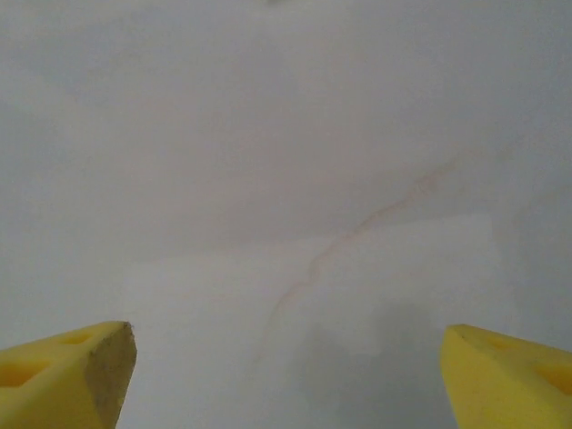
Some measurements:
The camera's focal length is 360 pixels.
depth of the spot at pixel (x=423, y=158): 20.6 cm.
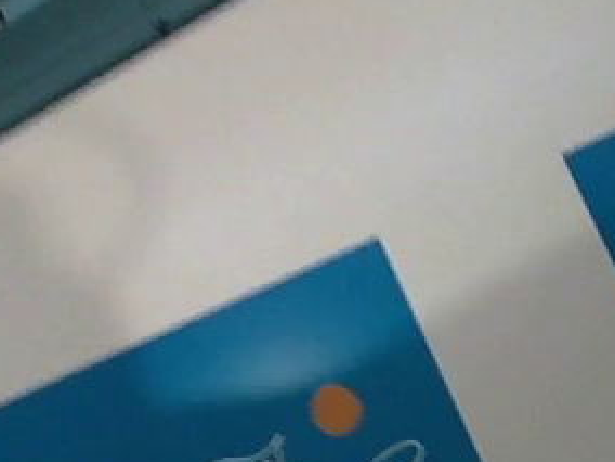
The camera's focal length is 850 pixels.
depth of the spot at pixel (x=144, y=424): 62.9 cm.
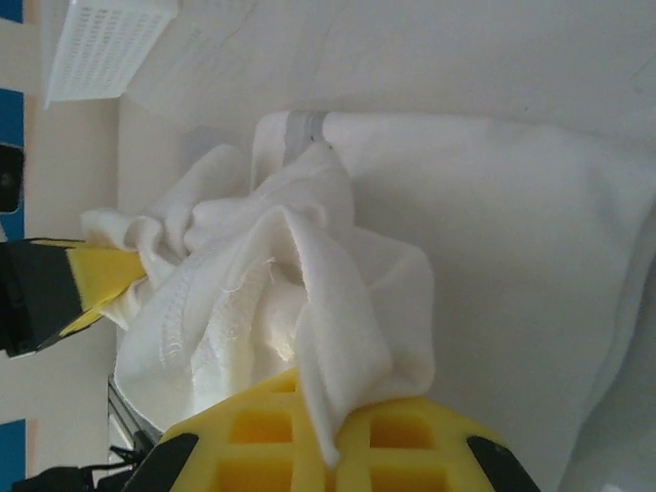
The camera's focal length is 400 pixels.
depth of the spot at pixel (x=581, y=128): 13.5 cm.
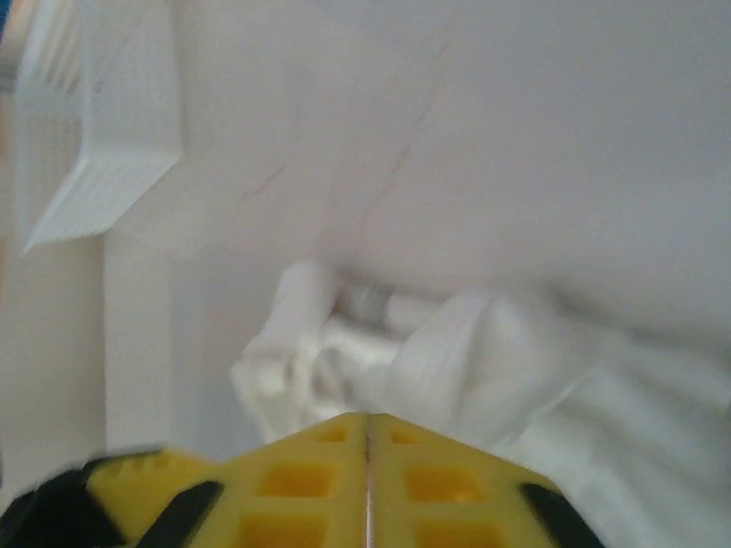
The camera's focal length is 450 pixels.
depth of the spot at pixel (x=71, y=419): 66.7 cm.
